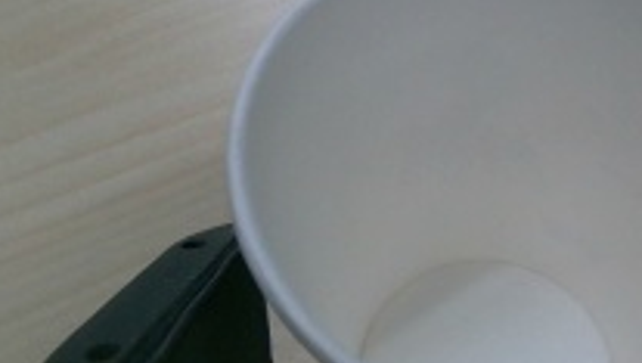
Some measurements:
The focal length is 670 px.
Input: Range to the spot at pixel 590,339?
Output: About 11.8 cm
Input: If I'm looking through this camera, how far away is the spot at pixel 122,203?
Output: About 17.1 cm
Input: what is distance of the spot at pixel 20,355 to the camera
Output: About 14.9 cm
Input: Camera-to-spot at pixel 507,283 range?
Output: About 13.2 cm
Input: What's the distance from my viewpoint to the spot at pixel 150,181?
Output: About 17.4 cm
